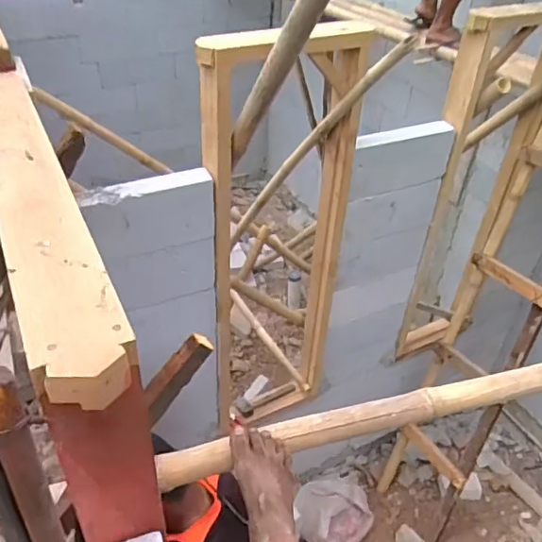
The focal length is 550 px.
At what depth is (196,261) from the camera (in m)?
1.656

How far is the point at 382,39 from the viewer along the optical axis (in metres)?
2.716

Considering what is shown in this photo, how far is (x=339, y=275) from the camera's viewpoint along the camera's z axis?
1.996 m

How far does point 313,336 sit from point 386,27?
1.535m

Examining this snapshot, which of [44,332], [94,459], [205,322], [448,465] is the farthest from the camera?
[448,465]

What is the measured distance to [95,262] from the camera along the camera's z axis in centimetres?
65.7

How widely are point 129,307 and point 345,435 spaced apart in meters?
0.892

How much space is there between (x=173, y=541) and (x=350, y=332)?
3.843 ft

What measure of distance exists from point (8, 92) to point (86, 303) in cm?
66.9

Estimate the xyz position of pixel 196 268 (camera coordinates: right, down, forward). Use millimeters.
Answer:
(-223, -7, 1670)

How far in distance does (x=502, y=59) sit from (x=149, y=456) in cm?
170.4

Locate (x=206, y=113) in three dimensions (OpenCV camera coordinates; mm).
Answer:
(-166, -404, 1423)

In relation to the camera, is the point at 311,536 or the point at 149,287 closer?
the point at 149,287

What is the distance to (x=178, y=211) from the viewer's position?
1539 millimetres

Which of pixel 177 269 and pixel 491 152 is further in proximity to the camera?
pixel 491 152

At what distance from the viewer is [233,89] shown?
4.477ft

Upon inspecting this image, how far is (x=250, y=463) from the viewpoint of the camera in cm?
87.8

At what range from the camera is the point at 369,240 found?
198.2cm

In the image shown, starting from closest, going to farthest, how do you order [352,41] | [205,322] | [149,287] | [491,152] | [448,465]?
[352,41] < [149,287] < [205,322] < [448,465] < [491,152]

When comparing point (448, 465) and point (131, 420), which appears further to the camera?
point (448, 465)

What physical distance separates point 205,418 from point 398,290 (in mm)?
908

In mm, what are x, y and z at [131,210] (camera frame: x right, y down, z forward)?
(-367, -161, 1462)

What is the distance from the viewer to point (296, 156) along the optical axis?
1840mm
